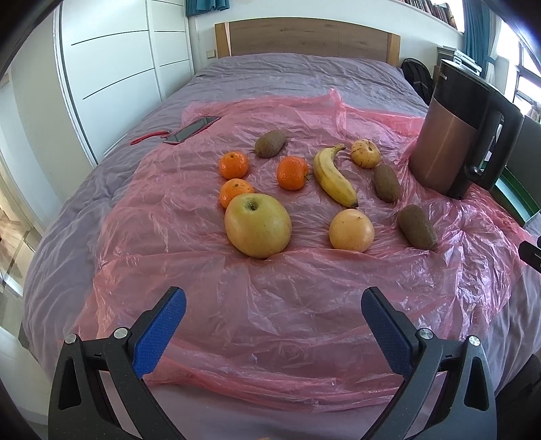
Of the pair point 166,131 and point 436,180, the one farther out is point 166,131.
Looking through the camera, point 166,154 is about 33.5 centimeters away.
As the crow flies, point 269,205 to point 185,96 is 78.4 centimeters.
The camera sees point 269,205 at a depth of 20.6 centimeters.
